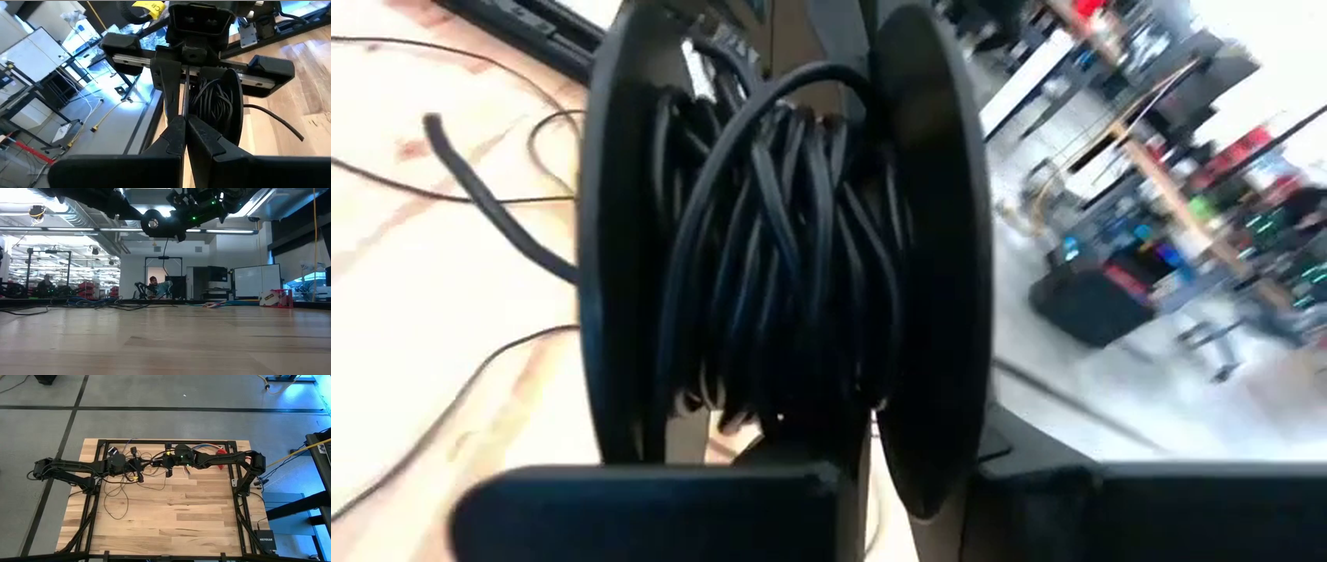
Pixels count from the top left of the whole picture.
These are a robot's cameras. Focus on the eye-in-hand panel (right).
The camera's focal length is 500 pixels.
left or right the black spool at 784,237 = left
